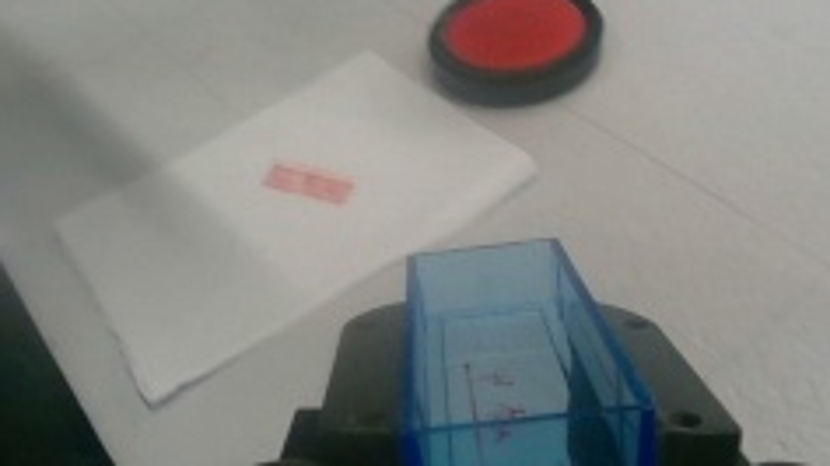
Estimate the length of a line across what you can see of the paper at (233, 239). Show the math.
Actual size ≈ 14.8 cm
Edges: (107, 312), (457, 112)
Size in pixels = √((457 - 107)² + (312 - 112)²) = 403 px
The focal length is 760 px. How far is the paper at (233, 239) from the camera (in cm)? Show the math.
Distance = focal length · actual size / size in pixels = 760 · 14.8 / 403 = 27.9 cm
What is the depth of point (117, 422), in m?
0.234
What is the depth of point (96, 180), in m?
0.304
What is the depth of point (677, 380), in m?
0.085
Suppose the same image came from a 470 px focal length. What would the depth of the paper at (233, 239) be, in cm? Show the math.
Distance = focal length · actual size / size in pixels = 470 · 14.8 / 403 = 17.3 cm
